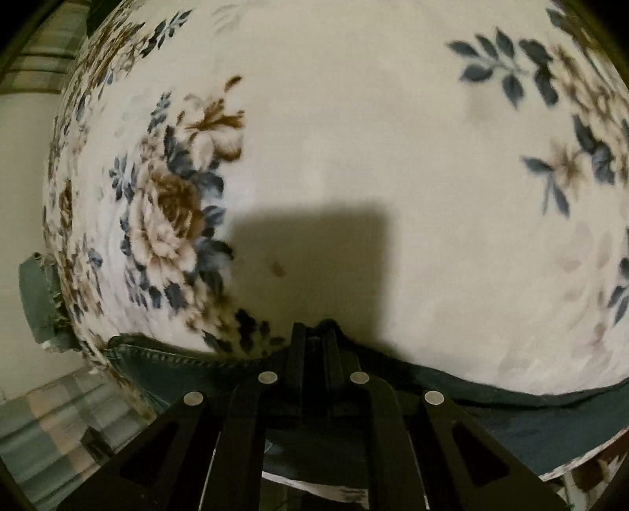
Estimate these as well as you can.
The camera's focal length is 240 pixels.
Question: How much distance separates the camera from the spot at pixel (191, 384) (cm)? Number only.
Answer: 17.2

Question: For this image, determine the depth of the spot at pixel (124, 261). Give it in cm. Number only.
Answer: 20.8

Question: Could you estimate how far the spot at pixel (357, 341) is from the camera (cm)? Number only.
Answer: 13.6

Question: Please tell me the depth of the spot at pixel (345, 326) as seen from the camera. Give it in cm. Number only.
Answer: 13.6

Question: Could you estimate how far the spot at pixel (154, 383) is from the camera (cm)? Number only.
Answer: 18.9

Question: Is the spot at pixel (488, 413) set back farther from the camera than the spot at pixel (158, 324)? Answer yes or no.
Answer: No.

